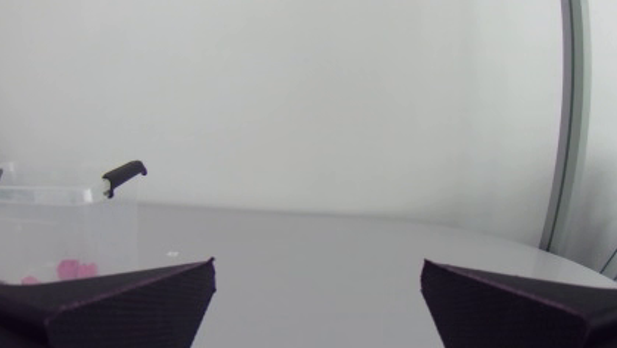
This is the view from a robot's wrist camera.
### Quick one: depth of the spot at pixel (393, 154)?
About 787 mm

### the depth at the spot at pixel (146, 192)?
About 812 mm

### distance from camera to the spot at pixel (156, 131)?
About 783 mm

### How far apart, point to point, are the spot at pixel (156, 131) and the spot at pixel (256, 108)?
About 267 mm

